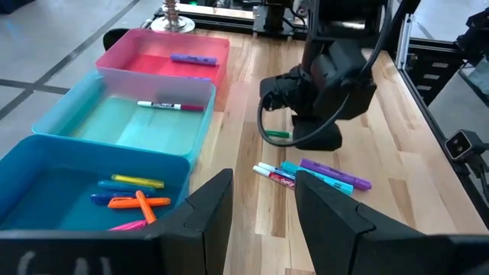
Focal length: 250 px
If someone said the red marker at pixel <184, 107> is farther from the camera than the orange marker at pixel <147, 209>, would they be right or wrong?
right
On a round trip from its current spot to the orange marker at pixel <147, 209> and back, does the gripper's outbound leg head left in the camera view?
yes
